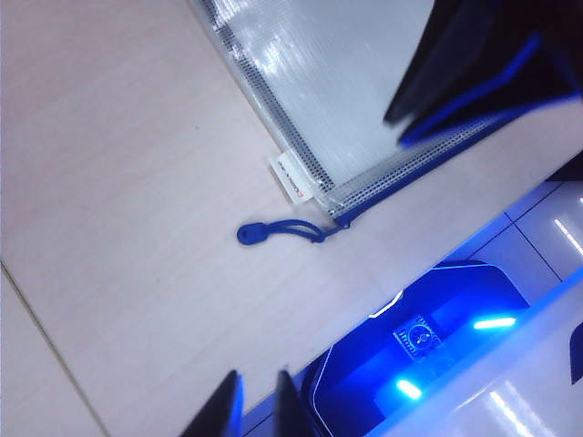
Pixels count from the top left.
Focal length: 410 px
<question>From where this photo was taken, how far away is the point at x=505, y=88 in m? A rough figure will do.</question>
<answer>Approx. 0.18 meters.</answer>
<question>how far away is the point at x=320, y=248 from the camera in this shot
(in m) A rough figure will do.</question>
<answer>Approx. 0.30 meters.</answer>
<question>From where this photo was taken, how far away is the point at x=161, y=179 in m? A rough figure will do.</question>
<answer>Approx. 0.30 meters.</answer>
<question>Could you check if the point at x=263, y=263 is closer to the camera than 0.7 meters? Return a boolean.</question>
<answer>True</answer>
